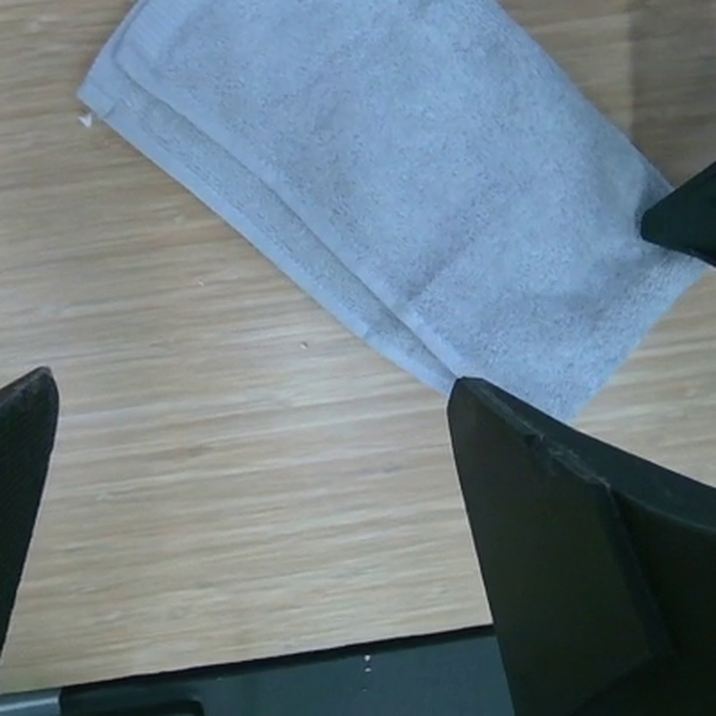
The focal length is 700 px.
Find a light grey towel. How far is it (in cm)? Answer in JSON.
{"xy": [315, 68], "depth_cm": 27.5}
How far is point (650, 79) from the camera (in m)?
0.299
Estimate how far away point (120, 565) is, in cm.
33.2
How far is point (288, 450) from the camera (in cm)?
32.4
